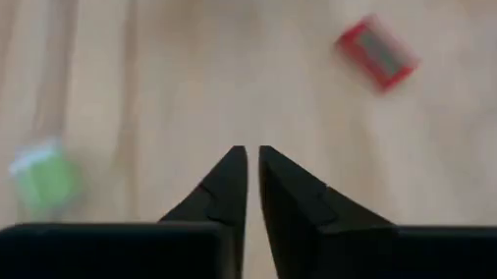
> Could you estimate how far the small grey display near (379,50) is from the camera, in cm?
About 28.1 centimeters
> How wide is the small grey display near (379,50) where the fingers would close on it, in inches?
About 2.5 inches
